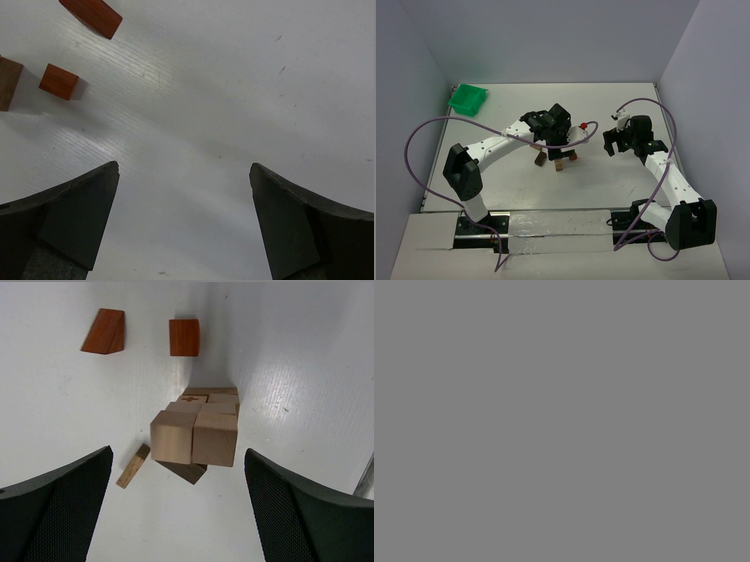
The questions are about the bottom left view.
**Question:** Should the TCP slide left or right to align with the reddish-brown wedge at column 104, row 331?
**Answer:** Left

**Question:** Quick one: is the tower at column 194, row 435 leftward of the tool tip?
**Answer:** No

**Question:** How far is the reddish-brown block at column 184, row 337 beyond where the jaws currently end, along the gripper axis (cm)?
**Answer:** 13.3 centimeters

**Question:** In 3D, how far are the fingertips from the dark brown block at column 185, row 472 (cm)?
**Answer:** 14.0 centimeters

